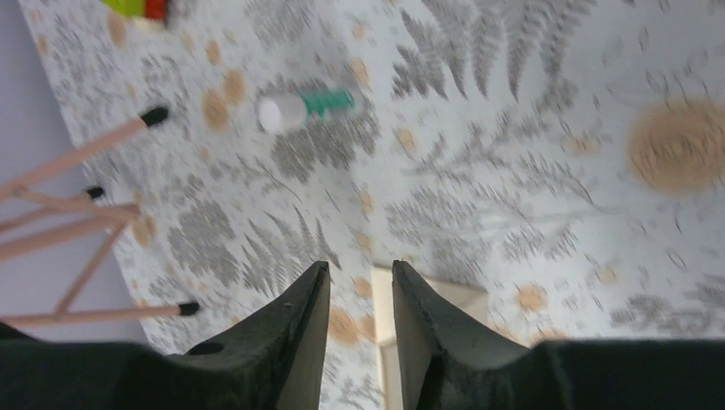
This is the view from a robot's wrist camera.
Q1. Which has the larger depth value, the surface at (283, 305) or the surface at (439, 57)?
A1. the surface at (439, 57)

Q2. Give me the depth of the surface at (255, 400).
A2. 56 millimetres

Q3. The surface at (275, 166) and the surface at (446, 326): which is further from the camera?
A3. the surface at (275, 166)

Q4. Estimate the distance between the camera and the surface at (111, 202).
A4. 623 millimetres

